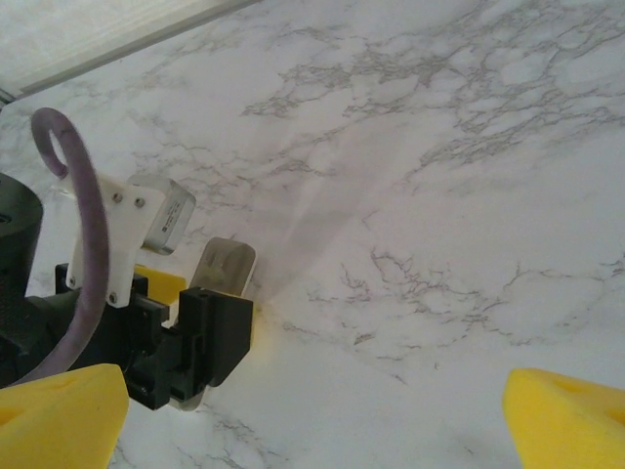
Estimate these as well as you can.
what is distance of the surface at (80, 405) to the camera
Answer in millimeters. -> Somewhere near 77 mm.
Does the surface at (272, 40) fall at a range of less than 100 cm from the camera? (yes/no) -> yes
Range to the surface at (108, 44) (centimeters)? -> The camera is 58.0 cm from the surface at (108, 44).
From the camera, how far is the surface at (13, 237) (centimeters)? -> 13.1 cm or so.
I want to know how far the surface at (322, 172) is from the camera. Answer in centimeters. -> Estimated at 32.1 cm.
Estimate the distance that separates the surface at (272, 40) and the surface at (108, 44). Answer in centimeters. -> About 32.1 cm, straight-line.
